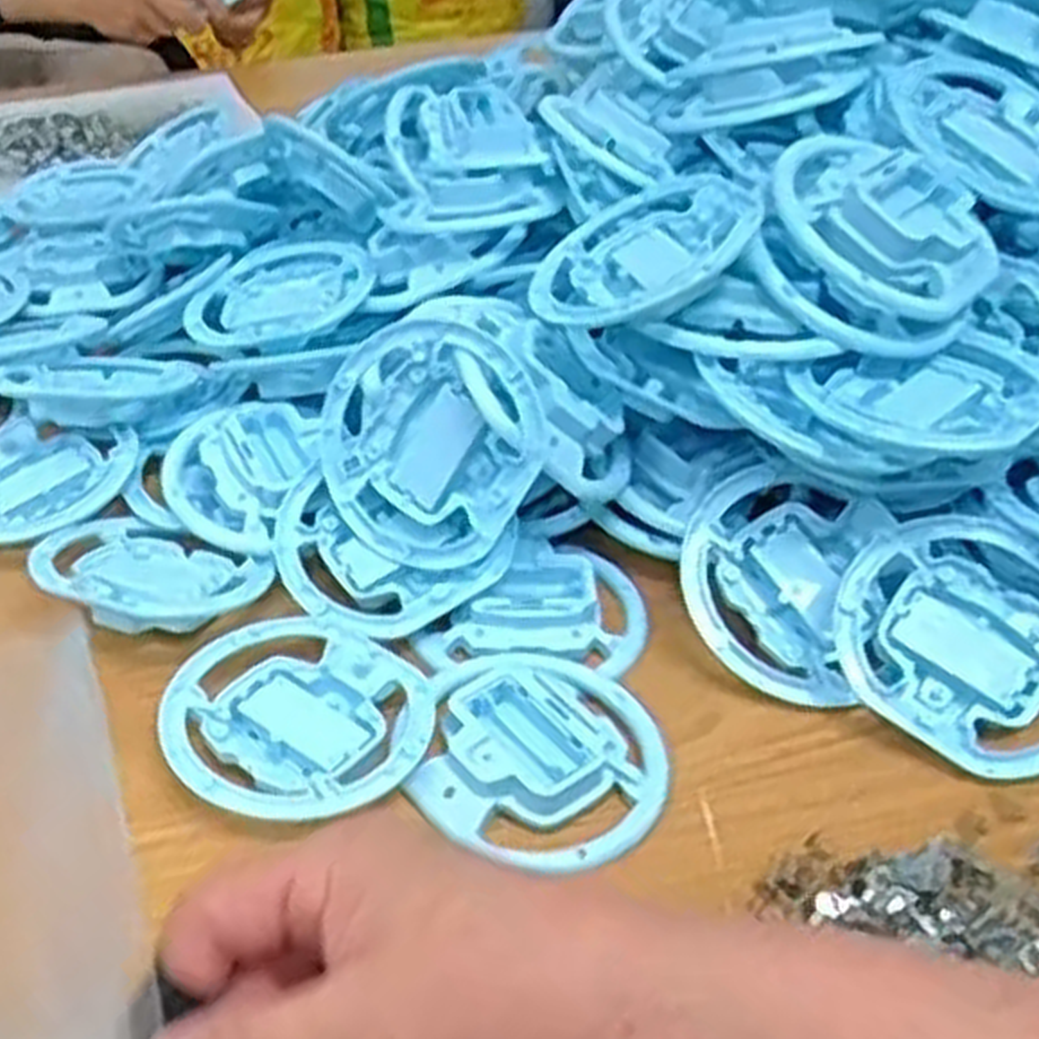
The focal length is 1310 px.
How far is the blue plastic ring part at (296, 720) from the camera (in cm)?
52.8
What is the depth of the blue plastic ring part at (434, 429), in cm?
57.8
